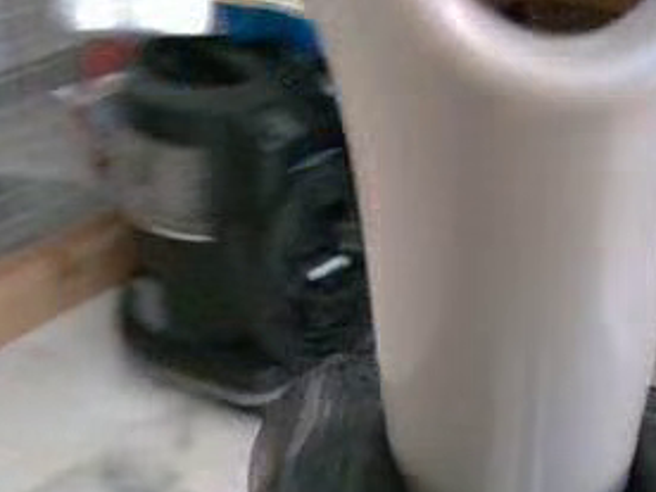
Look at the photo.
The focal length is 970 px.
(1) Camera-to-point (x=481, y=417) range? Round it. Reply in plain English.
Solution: Point (x=481, y=417) appears at a camera distance of 7 centimetres.
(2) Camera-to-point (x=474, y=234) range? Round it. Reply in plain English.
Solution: Point (x=474, y=234) appears at a camera distance of 6 centimetres.
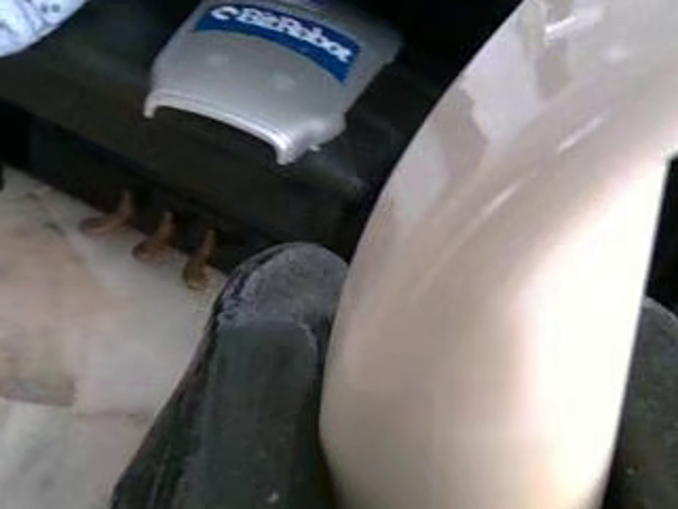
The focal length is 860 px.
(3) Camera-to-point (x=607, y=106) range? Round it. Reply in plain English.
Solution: Point (x=607, y=106) appears at a camera distance of 7 centimetres.
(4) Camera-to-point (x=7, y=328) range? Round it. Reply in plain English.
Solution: Point (x=7, y=328) appears at a camera distance of 106 centimetres.
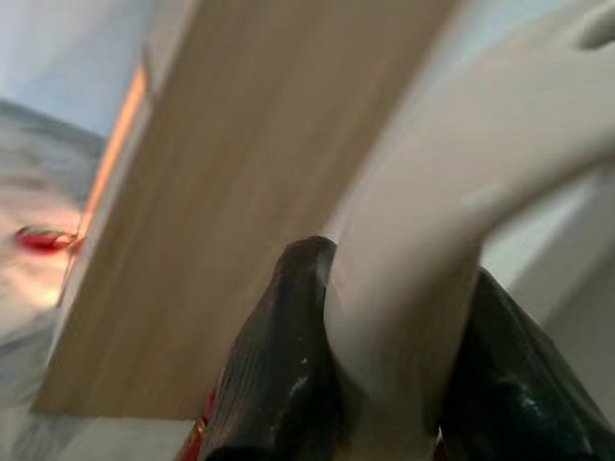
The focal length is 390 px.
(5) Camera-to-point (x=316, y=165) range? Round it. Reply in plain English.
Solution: Point (x=316, y=165) appears at a camera distance of 88 centimetres.
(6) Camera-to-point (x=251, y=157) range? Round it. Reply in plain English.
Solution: Point (x=251, y=157) appears at a camera distance of 82 centimetres.
